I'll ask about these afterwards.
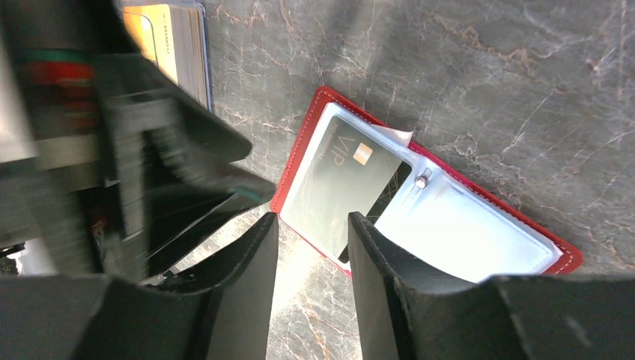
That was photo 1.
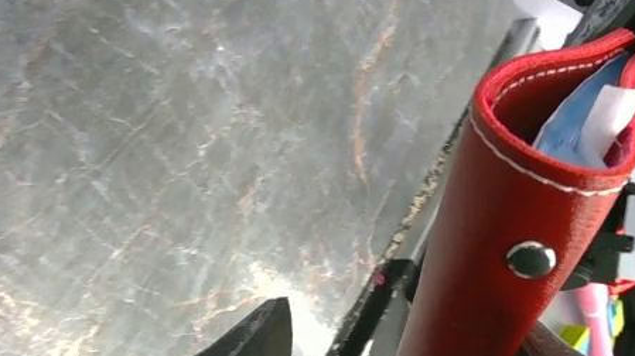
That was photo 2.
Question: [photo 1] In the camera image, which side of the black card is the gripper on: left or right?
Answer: left

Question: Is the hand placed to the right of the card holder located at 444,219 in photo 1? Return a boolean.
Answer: False

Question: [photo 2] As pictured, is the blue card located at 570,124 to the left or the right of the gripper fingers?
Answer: right

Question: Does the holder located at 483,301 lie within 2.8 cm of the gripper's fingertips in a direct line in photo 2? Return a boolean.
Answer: False

